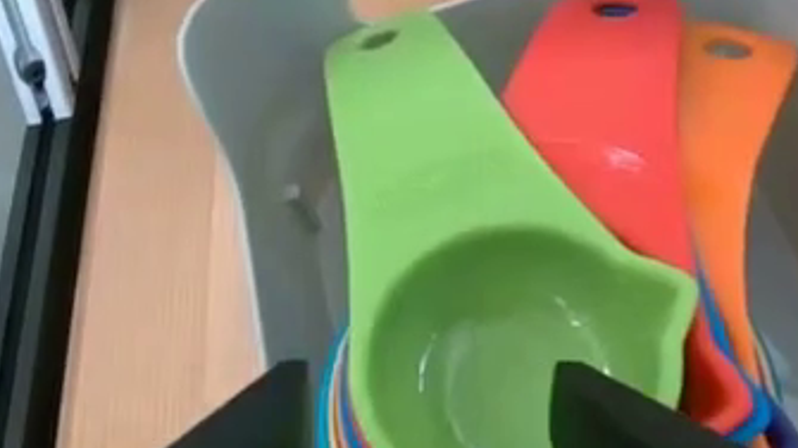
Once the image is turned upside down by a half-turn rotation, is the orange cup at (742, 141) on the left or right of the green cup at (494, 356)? left
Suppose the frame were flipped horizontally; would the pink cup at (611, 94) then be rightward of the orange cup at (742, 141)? yes
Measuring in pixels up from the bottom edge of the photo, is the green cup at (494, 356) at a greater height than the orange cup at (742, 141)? no
